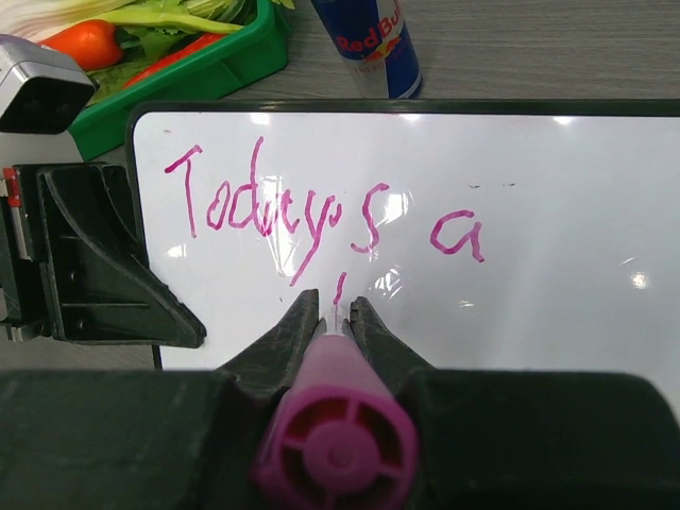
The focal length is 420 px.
Is the spot at pixel (164,283) in excess of 100 mm from the lens?
yes
The pink marker seen at (332,426) and the spot at pixel (444,272): distance?
135 mm
Depth to the pink marker seen at (332,426), please.
50 mm
Could you work out the distance between the spot at pixel (510,64) and the spot at pixel (397,220)?
222 mm
Looking at this photo, what's the depth of the spot at pixel (444,272)?
177 mm
